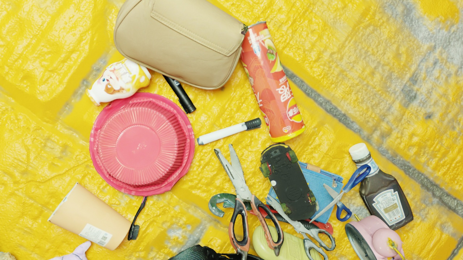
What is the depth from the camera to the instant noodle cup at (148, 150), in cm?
58.7
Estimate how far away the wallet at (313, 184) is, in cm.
67.0
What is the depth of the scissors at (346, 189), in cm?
64.4
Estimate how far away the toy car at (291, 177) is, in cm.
62.8
